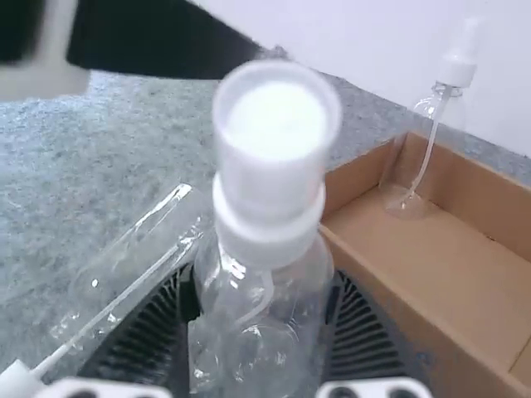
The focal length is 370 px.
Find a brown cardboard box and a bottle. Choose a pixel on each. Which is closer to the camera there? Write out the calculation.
Brown cardboard box: pixel (449, 273), depth: about 27.2 cm
Bottle: pixel (410, 178), depth: about 30.3 cm
Depths: 27.2 < 30.3
Closer to the camera: brown cardboard box
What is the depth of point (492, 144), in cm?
42.3
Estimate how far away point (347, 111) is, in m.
0.45
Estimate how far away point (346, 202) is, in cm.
31.5
